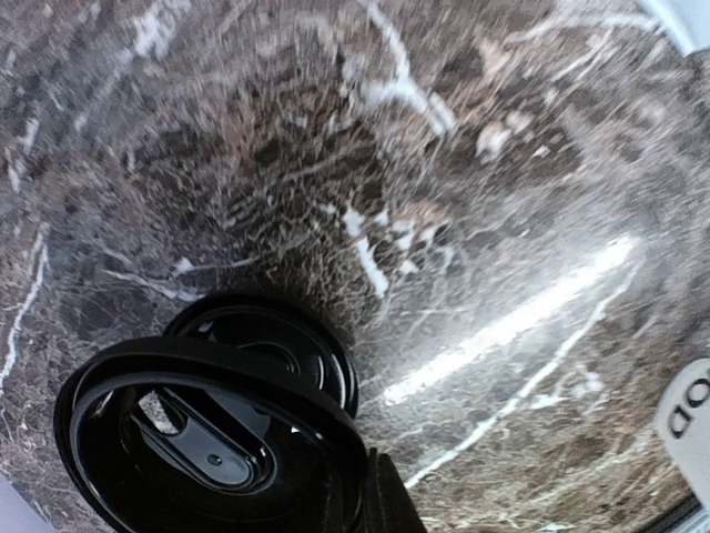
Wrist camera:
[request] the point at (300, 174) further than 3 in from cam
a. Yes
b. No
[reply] a
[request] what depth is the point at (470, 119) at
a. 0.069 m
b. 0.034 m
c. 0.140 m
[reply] c
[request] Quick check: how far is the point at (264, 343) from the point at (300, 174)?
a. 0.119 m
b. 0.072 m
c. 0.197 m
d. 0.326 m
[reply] b
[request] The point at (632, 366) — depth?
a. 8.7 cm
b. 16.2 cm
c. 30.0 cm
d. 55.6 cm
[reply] b
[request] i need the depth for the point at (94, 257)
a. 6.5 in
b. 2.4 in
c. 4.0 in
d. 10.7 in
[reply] a
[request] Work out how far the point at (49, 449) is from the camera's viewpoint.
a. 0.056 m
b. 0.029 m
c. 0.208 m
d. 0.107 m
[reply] c
